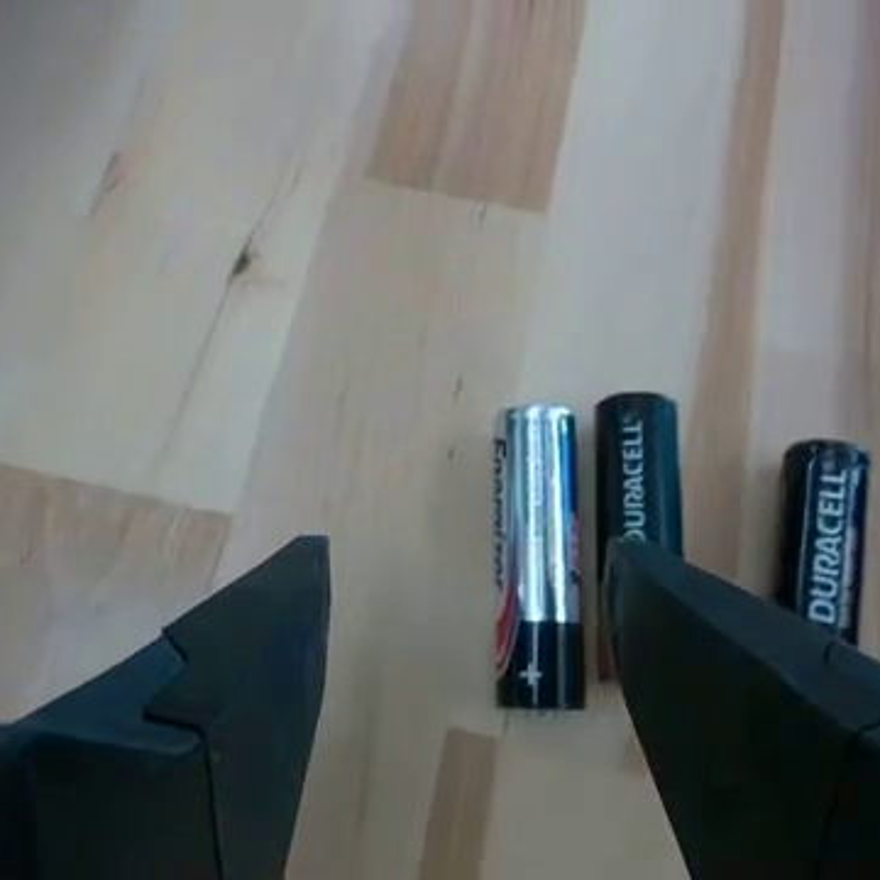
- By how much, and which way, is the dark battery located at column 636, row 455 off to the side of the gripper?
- Seen from the wrist camera, the dark battery located at column 636, row 455 is offset from the fingertips by 1.1 inches right.
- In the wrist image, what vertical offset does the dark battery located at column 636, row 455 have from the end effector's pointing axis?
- The up/down offset of the dark battery located at column 636, row 455 from the tool axis, in the gripper's frame, is 0.4 inches up.
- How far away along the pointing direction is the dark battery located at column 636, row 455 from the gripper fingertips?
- The fingertips would draw even with the dark battery located at column 636, row 455 after a forward move of 1.0 inches.
